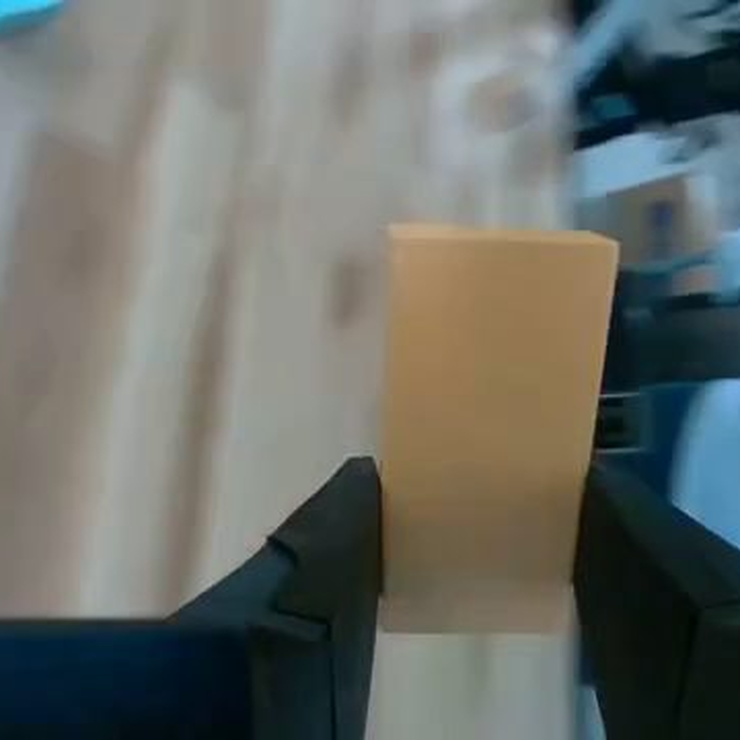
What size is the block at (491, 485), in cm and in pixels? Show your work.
Physical size ~ 5.9 cm
Edge pixels: (484, 630), (505, 230)
Size in the image = sqrt((505 - 484)**2 + (630 - 230)**2) = 401 px
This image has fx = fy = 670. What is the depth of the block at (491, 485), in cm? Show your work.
Distance from the camera = focal length * physical size / size in the image = 670 * 5.9 / 401 = 9.9 cm
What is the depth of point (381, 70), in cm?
37.4
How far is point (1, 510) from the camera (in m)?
0.194
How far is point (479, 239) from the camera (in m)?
0.089
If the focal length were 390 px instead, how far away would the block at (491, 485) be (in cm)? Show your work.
Distance from the camera = focal length * physical size / size in the image = 390 * 5.9 / 401 = 5.7 cm
